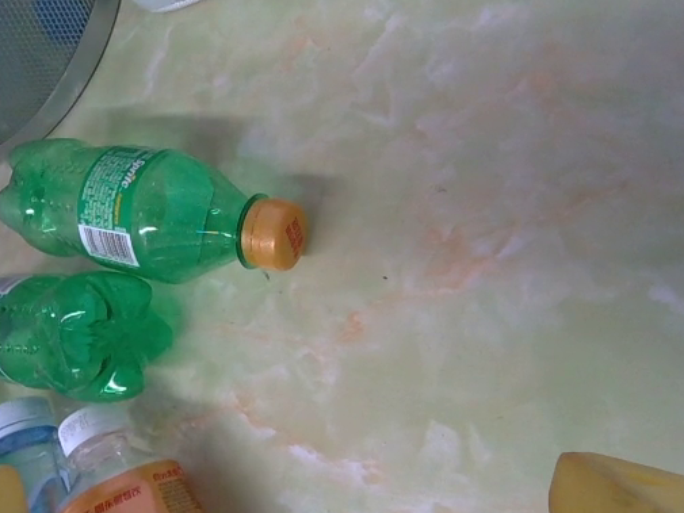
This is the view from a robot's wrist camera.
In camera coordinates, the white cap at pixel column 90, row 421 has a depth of 240 mm.
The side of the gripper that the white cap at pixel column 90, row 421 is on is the left.
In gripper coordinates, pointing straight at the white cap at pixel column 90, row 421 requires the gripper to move down.
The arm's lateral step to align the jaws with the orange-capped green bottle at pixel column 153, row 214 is 53 mm left.
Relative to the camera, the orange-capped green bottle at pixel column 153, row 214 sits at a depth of 220 mm.
